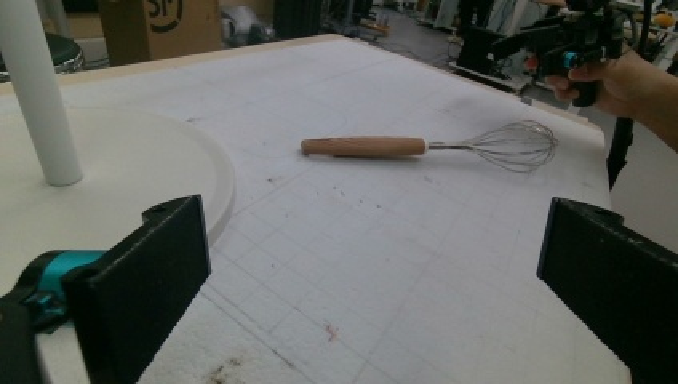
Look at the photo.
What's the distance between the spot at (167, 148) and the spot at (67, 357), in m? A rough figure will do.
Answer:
0.17 meters
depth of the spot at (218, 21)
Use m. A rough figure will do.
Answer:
1.78 meters
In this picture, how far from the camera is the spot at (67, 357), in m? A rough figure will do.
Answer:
0.14 meters
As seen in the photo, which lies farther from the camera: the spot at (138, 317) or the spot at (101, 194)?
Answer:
the spot at (101, 194)
